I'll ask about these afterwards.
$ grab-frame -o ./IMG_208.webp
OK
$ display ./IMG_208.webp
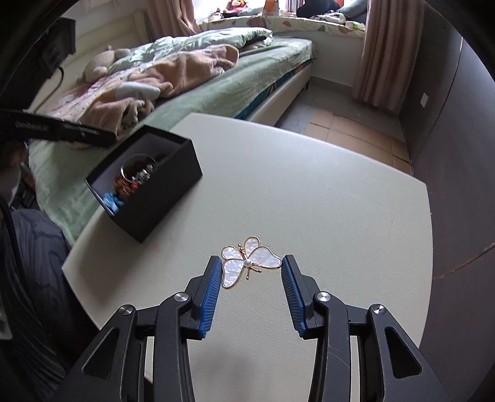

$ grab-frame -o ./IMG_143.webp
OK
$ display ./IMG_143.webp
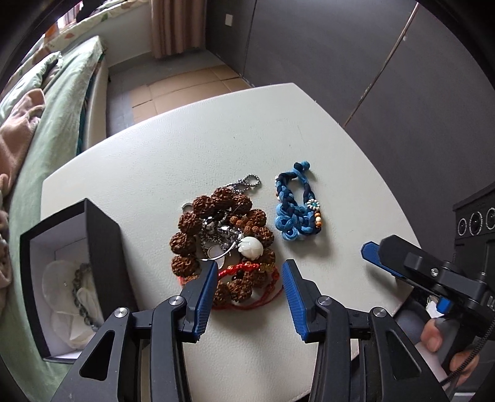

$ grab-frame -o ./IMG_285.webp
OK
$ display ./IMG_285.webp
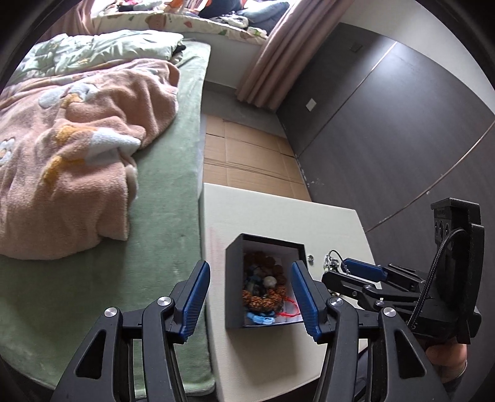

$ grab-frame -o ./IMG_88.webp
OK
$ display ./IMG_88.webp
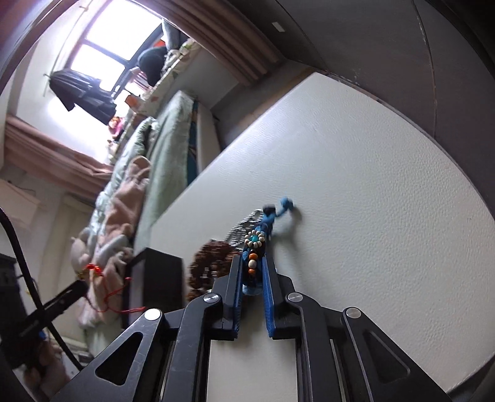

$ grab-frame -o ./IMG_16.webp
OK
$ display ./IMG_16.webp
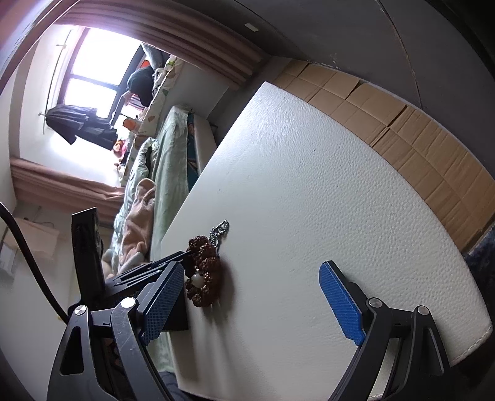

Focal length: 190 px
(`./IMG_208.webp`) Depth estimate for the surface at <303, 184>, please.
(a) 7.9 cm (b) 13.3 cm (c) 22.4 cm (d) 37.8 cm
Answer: (c)
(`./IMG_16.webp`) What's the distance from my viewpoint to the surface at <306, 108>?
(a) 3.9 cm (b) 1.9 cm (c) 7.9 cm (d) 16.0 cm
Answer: (d)
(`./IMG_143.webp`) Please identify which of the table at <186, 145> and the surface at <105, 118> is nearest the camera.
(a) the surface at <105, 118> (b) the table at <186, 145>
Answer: (b)
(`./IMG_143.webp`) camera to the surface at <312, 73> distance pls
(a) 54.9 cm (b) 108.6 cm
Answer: (a)
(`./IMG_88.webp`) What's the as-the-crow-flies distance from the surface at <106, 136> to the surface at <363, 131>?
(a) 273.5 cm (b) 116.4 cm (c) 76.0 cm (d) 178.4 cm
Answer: (a)
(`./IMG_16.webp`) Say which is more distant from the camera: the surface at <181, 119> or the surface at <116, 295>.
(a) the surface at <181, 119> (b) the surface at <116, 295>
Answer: (a)
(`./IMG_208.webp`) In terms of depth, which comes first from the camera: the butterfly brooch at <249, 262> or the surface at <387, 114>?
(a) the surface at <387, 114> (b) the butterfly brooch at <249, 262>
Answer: (b)
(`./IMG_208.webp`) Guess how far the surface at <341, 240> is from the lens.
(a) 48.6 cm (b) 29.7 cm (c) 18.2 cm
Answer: (c)
